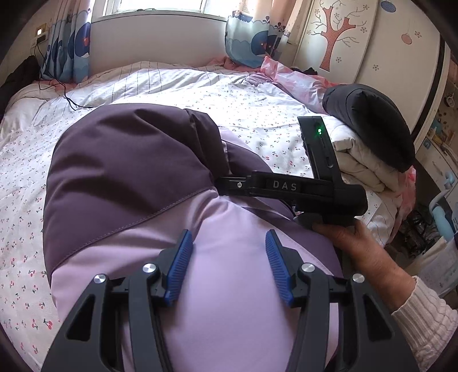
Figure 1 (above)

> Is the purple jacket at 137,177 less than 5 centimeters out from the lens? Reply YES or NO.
NO
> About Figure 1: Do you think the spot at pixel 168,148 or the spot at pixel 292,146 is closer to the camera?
the spot at pixel 168,148
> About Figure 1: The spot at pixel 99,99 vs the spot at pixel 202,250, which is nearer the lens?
the spot at pixel 202,250
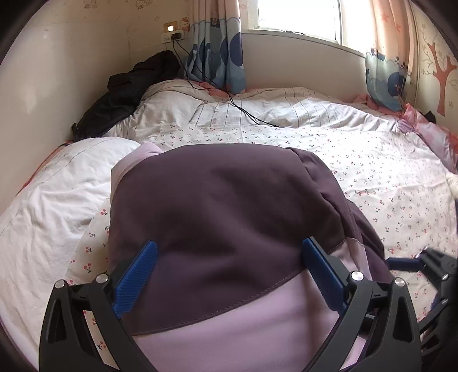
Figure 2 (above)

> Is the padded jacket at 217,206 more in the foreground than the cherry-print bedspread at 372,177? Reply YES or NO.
YES
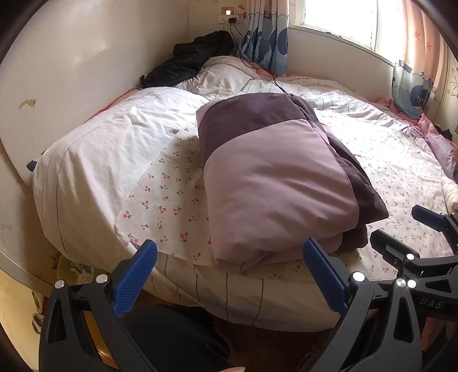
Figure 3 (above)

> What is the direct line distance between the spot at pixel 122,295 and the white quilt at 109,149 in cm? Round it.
approx. 33 centimeters
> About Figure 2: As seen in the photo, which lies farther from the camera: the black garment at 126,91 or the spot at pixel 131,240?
the black garment at 126,91
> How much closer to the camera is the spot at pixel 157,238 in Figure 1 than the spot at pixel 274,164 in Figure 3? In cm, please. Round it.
9 centimeters
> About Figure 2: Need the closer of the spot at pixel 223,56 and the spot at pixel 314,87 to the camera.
the spot at pixel 223,56
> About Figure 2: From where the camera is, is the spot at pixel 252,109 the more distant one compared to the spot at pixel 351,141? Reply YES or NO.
YES
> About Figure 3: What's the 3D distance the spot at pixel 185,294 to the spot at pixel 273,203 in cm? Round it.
approx. 21 centimeters
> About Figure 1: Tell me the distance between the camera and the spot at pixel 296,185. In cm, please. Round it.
approx. 13 centimeters
